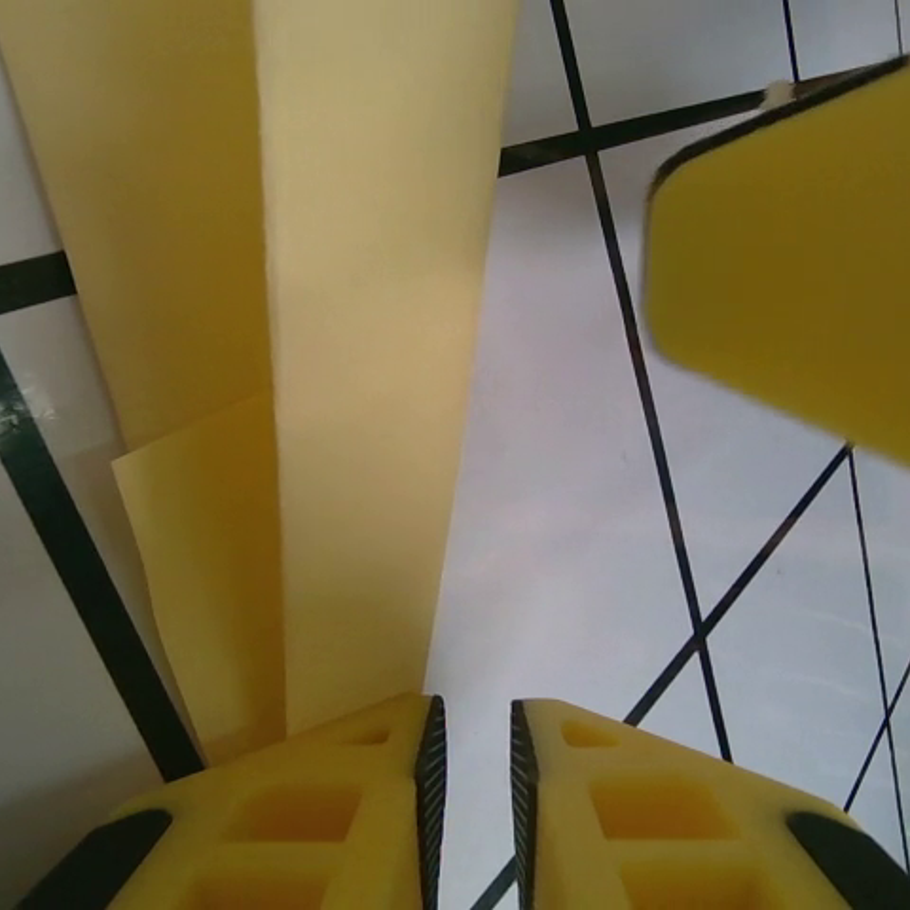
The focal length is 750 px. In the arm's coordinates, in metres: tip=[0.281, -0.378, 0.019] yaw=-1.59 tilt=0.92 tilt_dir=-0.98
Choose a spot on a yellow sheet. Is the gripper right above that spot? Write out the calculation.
Yellow sheet: at (126, 143)
Spot straight below the gripper: (417, 712)
Offset right in the picture: about -0.040 m
Offset up in the picture: about 0.064 m
Picture right, in the arm's axes = (cos(yaw), sin(yaw)) = (cos(-1.59), sin(-1.59)) = (-0.019, -1.000)
Picture up, in the arm's axes = (-sin(yaw), cos(yaw)) = (1.000, -0.019)
Move = offset right * picture right + offset up * picture up = -0.040 * (-0.019, -1.000) + 0.064 * (1.000, -0.019) = (0.065, 0.039) m
New position = tip + move = (0.281, -0.378) + (0.065, 0.039) = (0.346, -0.339) m
Length of the move = sqrt(0.065^2 + 0.039^2) = 0.076 m
Lined up (within 0.02 m)? 0.076 >= 0.02, so no
